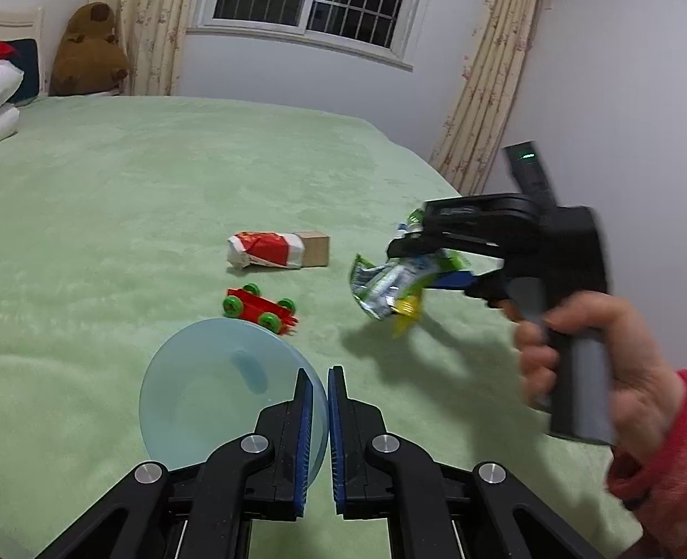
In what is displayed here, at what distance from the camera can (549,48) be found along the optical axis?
1581mm

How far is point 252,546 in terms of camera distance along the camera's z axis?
14.5cm

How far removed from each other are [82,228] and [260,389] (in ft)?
1.318

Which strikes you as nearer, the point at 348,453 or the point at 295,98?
the point at 348,453

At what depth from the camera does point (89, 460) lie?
149mm

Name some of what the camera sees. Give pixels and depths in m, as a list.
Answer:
- brown plush toy (90,52): 1.311 m
- wooden block (314,251): 0.391 m
- pale blue plastic bowl (220,386): 0.127 m
- green bedspread (99,215): 0.386 m
- wrapper (386,287): 0.268 m

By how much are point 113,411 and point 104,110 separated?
4.497 feet

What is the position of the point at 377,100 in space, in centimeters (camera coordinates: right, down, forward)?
(25.0, -123.7, 212.6)

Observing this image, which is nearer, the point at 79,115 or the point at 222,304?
the point at 222,304

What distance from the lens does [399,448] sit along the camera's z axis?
0.074m

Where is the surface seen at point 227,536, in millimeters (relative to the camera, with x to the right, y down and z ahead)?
(-20, 45, 45)

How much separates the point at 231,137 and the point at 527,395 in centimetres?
89.8

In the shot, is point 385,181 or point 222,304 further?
point 385,181

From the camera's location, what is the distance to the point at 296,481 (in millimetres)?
67

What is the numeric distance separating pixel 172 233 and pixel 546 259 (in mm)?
399

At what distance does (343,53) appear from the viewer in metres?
1.928

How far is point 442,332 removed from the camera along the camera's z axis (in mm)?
348

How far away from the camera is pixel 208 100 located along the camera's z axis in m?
1.337
